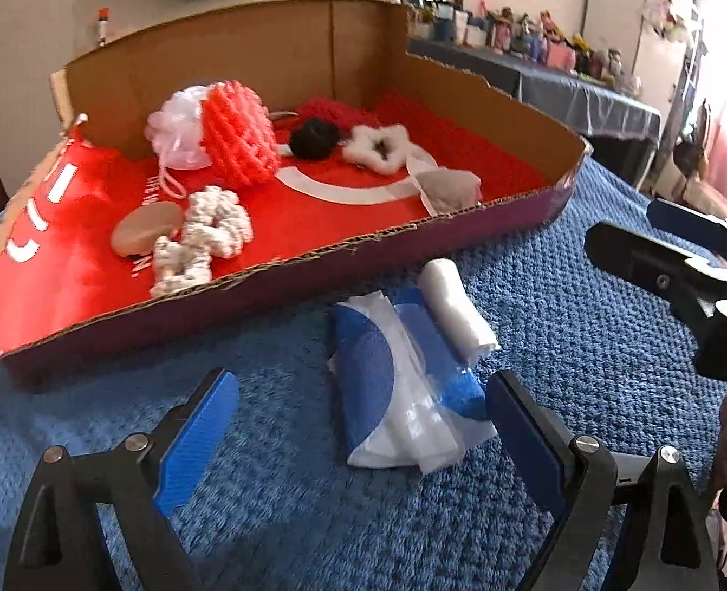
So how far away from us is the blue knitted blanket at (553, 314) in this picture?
163 mm
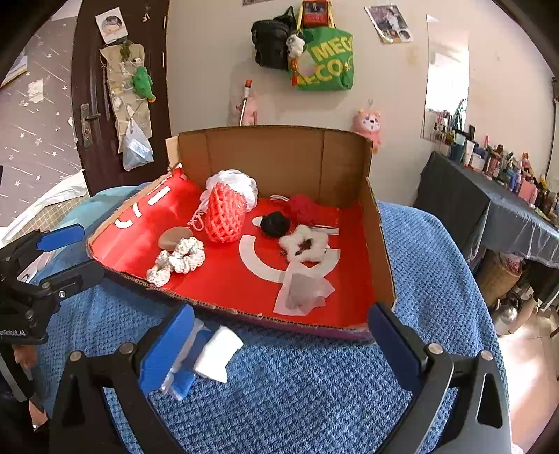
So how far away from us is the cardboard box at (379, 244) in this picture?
196 mm
